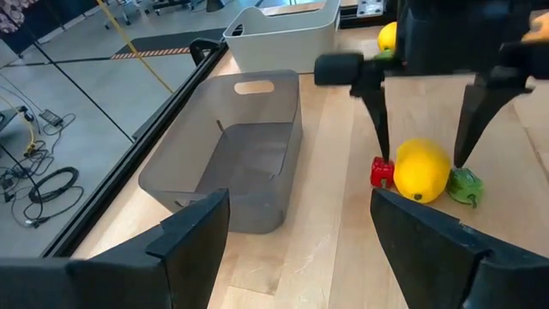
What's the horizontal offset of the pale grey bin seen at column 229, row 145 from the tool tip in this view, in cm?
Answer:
left: 8.0 cm
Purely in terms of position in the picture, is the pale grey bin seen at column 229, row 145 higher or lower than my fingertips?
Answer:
higher
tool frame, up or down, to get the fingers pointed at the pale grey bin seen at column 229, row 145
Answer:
down
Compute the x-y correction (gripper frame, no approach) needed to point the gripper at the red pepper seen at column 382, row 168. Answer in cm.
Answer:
right: 9.7 cm, down: 5.2 cm
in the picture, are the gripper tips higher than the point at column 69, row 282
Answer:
yes
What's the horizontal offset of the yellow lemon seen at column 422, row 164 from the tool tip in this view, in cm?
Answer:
right: 12.2 cm
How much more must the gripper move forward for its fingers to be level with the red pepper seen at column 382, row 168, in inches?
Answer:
6.6 in
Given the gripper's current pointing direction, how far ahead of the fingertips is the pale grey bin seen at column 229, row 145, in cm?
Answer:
28.7 cm
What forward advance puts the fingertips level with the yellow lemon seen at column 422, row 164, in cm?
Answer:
14.0 cm
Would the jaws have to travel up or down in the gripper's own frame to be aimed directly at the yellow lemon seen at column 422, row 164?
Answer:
down
